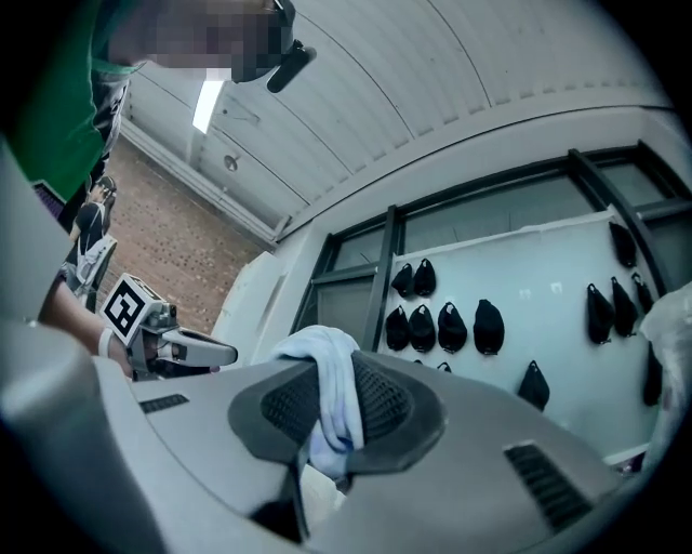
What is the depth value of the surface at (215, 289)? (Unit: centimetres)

198

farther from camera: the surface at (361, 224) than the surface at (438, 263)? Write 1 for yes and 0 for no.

1

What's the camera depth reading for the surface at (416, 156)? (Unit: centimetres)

112

